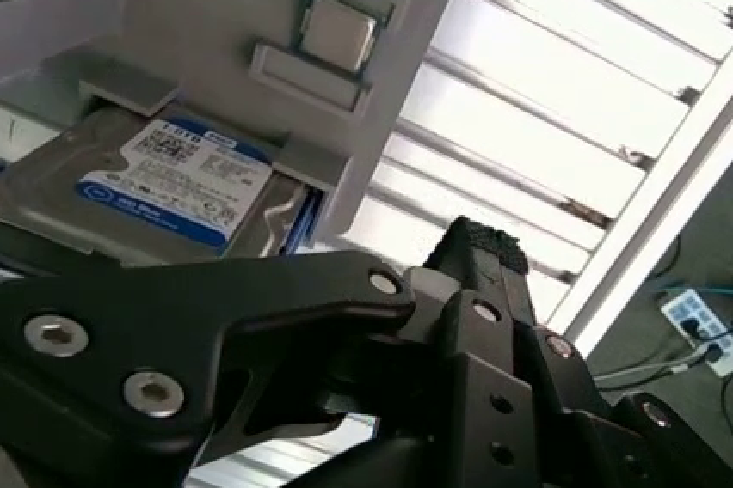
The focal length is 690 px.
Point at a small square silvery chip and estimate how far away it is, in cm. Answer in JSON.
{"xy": [339, 33], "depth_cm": 32.1}
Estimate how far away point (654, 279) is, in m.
1.354
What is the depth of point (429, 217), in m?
0.390
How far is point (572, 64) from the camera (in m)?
0.341
